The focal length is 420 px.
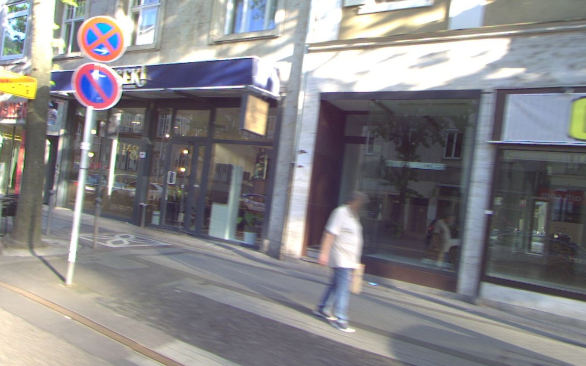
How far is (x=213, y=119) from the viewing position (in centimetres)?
1099

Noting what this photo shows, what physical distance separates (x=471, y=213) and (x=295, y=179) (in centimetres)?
360

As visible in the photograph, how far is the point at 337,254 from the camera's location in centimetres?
521

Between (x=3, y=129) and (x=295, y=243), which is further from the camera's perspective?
(x=3, y=129)

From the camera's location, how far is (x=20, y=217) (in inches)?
298

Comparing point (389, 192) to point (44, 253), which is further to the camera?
point (389, 192)

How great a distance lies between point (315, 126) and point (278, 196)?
1.72 metres

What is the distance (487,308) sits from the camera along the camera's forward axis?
6879 millimetres

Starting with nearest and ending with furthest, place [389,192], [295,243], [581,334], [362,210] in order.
[362,210] → [581,334] → [295,243] → [389,192]

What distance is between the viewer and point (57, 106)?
52.5ft

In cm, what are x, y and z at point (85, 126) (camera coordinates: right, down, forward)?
(-705, -184, 1458)

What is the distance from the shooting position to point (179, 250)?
9.41 meters

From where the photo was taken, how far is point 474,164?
722cm

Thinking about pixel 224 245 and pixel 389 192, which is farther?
pixel 389 192

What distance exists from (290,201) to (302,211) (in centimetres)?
34

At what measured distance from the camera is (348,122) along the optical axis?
10385 millimetres

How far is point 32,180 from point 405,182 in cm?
1061

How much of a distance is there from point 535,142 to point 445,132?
483 cm

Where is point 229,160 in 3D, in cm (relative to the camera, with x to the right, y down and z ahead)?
(-282, -96, 1902)

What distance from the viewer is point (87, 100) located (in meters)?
5.67

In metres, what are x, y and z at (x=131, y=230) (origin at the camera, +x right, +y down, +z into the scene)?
(-4.38, 1.24, 11.47)

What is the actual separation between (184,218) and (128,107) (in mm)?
4026

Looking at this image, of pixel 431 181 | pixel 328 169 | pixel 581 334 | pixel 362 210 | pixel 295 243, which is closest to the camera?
pixel 362 210
